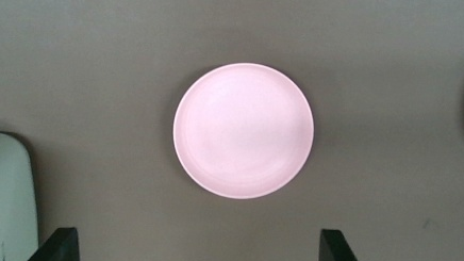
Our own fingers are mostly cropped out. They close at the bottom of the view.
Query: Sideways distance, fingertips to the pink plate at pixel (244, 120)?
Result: Best guess: 3.8 centimetres right.
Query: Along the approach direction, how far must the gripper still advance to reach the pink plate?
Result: 43.8 centimetres from the fingertips.
